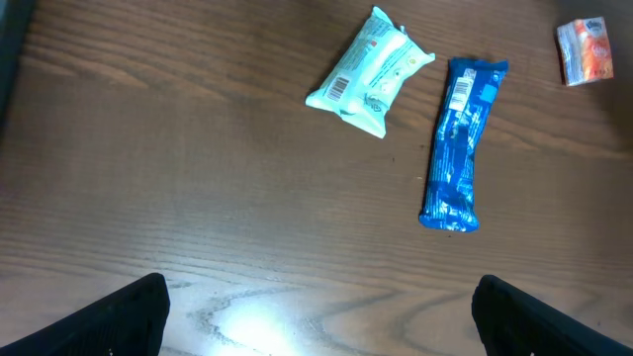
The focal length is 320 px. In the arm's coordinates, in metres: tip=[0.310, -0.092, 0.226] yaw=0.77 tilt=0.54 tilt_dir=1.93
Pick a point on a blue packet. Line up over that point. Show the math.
Blue packet: pixel (476, 78)
Going straight down, the gripper lands at: (263, 218)
Gap right in the picture: about 0.219 m
Gap up in the picture: about 0.150 m
Picture right, in the arm's axes = (cos(yaw), sin(yaw)) = (cos(0.77), sin(0.77)) = (0.718, 0.696)
Picture up, in the arm's axes = (-sin(yaw), cos(yaw)) = (-0.696, 0.718)
Move = gap right * picture right + gap up * picture up = 0.219 * (0.718, 0.696) + 0.150 * (-0.696, 0.718) = (0.053, 0.260) m
New position = tip + move = (0.310, -0.092) + (0.053, 0.260) = (0.363, 0.168) m
Length of the move = sqrt(0.053^2 + 0.260^2) = 0.265 m
Lined up before moving (within 0.02 m)? 0.265 >= 0.02, so no
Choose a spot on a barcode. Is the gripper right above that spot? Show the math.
Barcode: pixel (337, 88)
Going straight down, the gripper lands at: (263, 218)
Gap right in the picture: about 0.067 m
Gap up in the picture: about 0.128 m
Picture right, in the arm's axes = (cos(yaw), sin(yaw)) = (cos(0.77), sin(0.77)) = (0.718, 0.696)
Picture up, in the arm's axes = (-sin(yaw), cos(yaw)) = (-0.696, 0.718)
Move = gap right * picture right + gap up * picture up = 0.067 * (0.718, 0.696) + 0.128 * (-0.696, 0.718) = (-0.041, 0.139) m
New position = tip + move = (0.310, -0.092) + (-0.041, 0.139) = (0.269, 0.047) m
Length of the move = sqrt((-0.041)^2 + 0.139^2) = 0.145 m
Lined up (within 0.02 m)? 0.145 >= 0.02, so no
